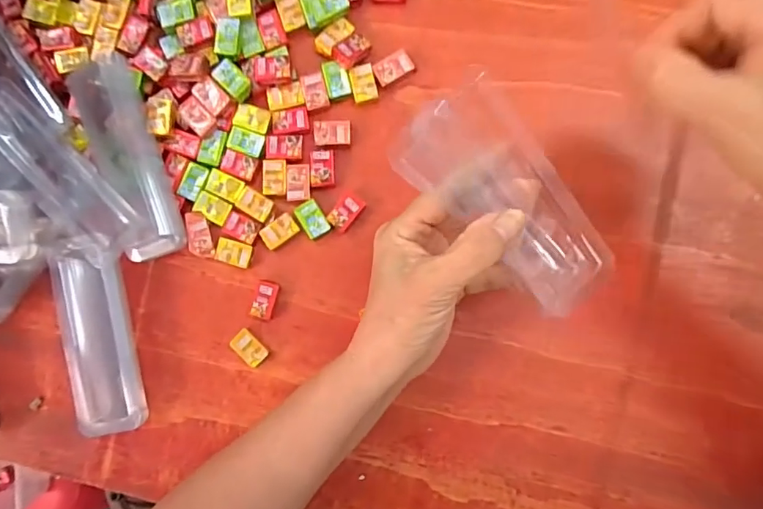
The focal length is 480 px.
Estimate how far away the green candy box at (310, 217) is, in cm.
33.5
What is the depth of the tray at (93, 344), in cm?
33.8
